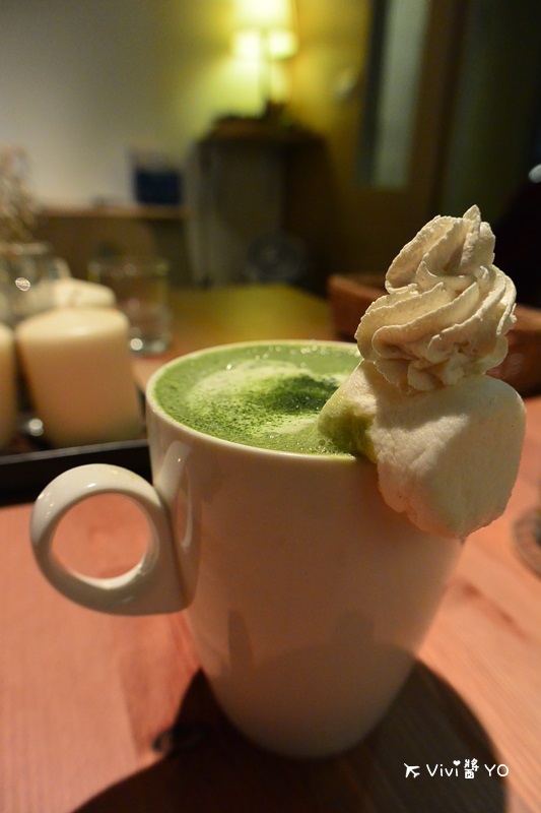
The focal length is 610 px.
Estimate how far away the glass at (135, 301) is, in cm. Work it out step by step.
Endpoints: (136, 258), (136, 354)
Physical size ≈ 9.5 cm
Size in pixels = 354 − 258 = 96 px
Distance from the camera = focal length × physical size ÷ size in pixels = 610 × 9.5 ÷ 96 = 60.4 cm
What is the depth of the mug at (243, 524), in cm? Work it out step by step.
Endpoints: (56, 477), (379, 721)
Physical size ≈ 12.5 cm
Size in pixels = √((379 − 56)² + (721 − 477)²) = 405 px
Distance from the camera = focal length × physical size ÷ size in pixels = 610 × 12.5 ÷ 405 = 18.8 cm
